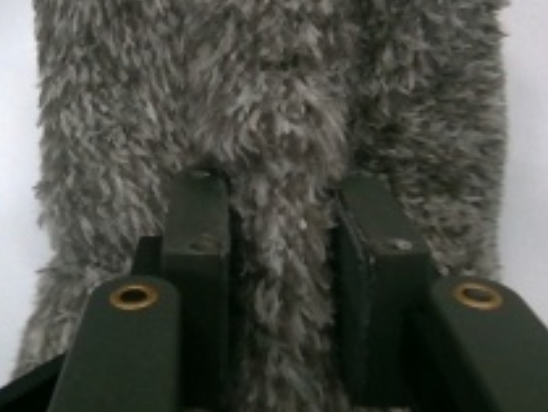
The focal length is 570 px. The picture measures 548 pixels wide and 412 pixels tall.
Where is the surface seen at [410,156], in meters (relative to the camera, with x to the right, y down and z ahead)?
(0.025, -0.009, 0.109)

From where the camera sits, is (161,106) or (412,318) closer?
(412,318)

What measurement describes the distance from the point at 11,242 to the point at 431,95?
0.112 meters

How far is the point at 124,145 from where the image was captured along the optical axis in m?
0.103

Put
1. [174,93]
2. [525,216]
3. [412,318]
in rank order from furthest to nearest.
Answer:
[525,216]
[174,93]
[412,318]

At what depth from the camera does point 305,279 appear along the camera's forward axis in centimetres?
8.6

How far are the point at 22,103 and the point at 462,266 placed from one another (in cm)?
13.0

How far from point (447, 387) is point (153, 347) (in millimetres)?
33

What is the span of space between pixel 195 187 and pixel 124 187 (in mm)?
18

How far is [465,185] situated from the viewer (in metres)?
0.108

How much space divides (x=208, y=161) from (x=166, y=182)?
0.011 m

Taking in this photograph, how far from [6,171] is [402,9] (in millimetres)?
115

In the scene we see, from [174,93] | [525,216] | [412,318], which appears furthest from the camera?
[525,216]

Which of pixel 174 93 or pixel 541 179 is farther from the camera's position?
pixel 541 179

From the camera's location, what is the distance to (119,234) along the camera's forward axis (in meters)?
0.100

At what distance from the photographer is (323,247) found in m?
0.088

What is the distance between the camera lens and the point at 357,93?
0.343ft

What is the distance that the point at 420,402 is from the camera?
0.245 feet

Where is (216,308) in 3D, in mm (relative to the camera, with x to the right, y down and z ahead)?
(-8, 13, 75)

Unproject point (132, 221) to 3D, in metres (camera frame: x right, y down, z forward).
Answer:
(-0.025, 0.003, 0.100)

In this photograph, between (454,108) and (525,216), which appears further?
(525,216)

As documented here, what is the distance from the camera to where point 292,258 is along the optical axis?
0.282 ft

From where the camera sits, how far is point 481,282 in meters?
0.075
